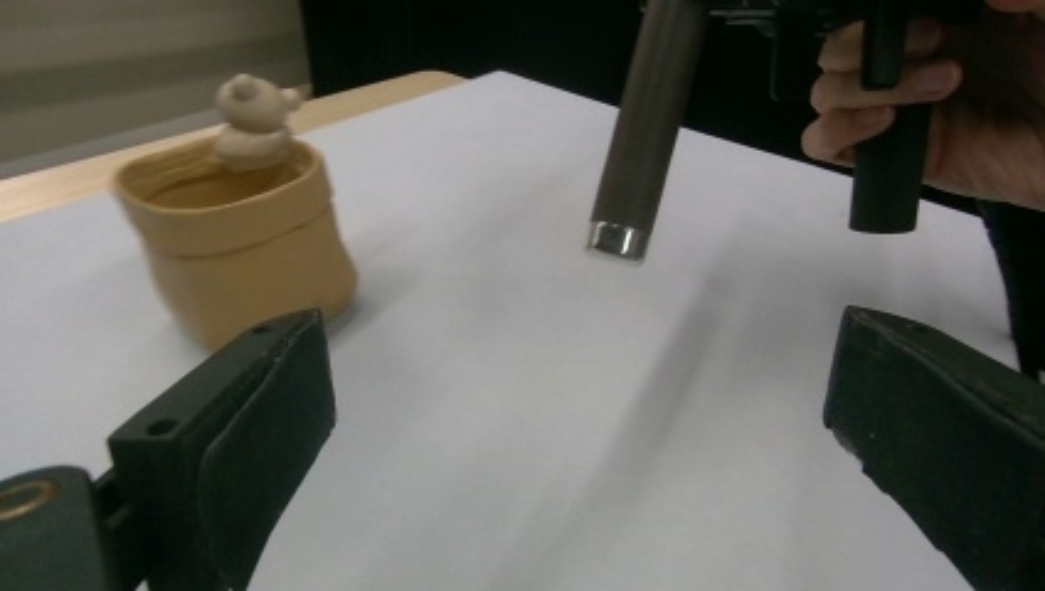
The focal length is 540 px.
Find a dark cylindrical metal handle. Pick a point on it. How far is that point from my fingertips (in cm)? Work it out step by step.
Where the fingertips would meet: pixel (568, 331), depth ≈ 11.4 cm
Dark cylindrical metal handle: pixel (669, 43), depth ≈ 15.0 cm
Forward = object depth − fingertip depth = 15.0 − 11.4 = 3.6 cm
Right of the fingertips ≈ 3.2 cm
Down from the fingertips ≈ -7.9 cm
Total distance = √(forward² + right² + down²) = √(3.6² + 3.2² + (-7.9)²) = 9.3 cm
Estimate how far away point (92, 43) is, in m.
1.160
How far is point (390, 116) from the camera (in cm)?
46.6
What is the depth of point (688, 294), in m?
0.313
